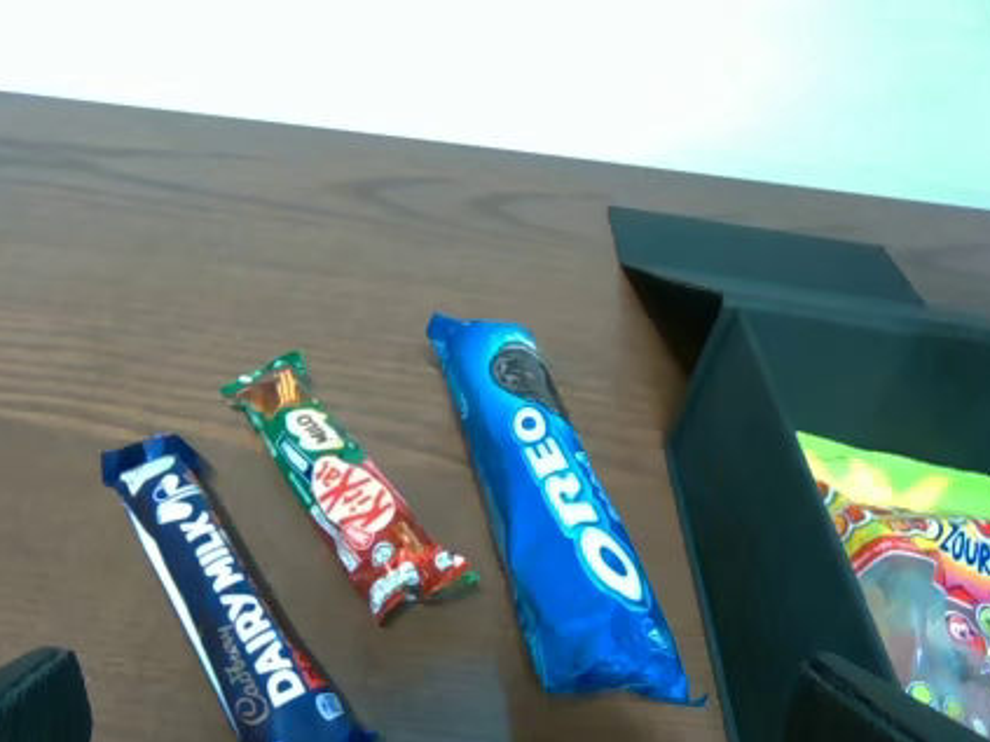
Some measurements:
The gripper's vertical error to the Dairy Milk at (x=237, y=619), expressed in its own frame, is 8.4 cm down.
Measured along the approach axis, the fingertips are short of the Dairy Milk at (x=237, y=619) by 11.1 cm.
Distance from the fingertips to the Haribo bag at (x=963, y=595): 27.9 cm.
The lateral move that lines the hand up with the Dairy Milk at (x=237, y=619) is 5.8 cm left.
